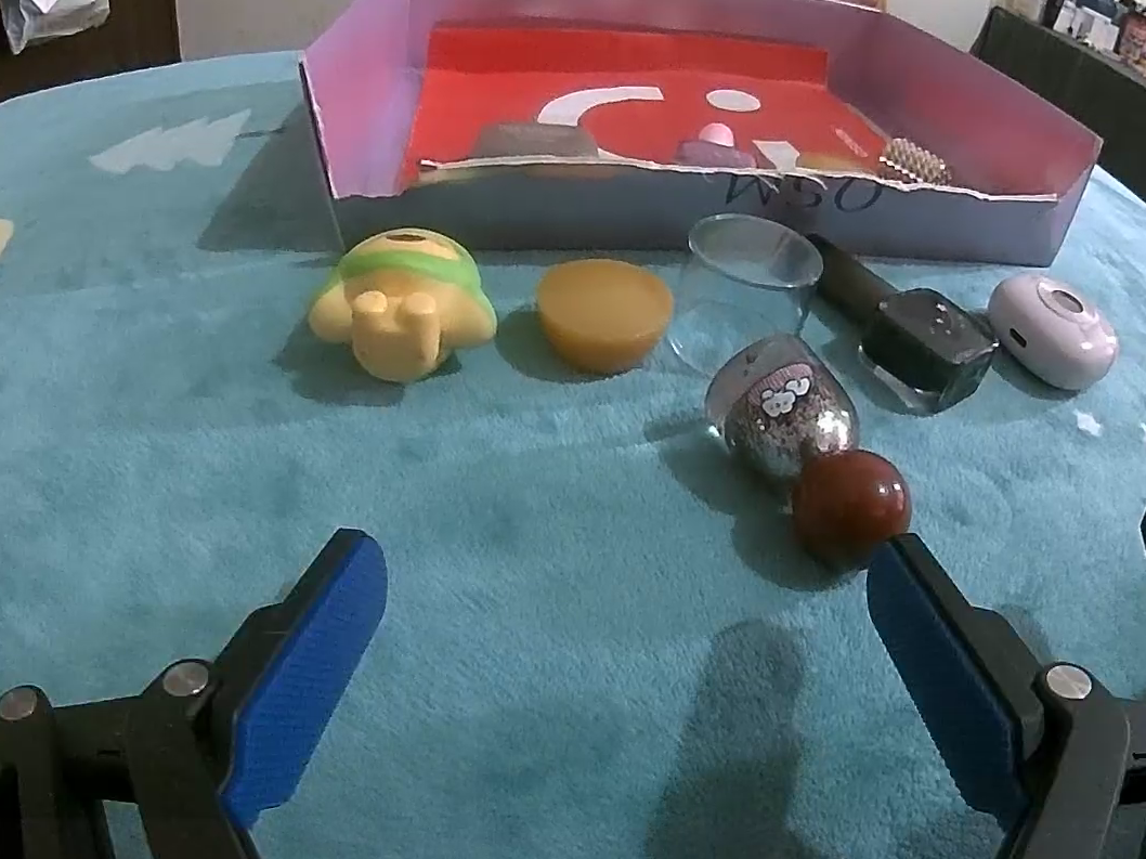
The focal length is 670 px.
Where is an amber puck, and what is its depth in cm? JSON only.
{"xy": [604, 317], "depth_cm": 17.6}
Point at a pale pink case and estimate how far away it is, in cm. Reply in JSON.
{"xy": [1054, 345], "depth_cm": 19.1}
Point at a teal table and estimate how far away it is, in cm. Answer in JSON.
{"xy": [88, 491], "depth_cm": 12.5}
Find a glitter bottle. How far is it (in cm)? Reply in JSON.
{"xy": [781, 417], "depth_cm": 14.3}
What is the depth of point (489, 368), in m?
0.18
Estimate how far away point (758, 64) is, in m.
0.40
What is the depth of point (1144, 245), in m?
0.32
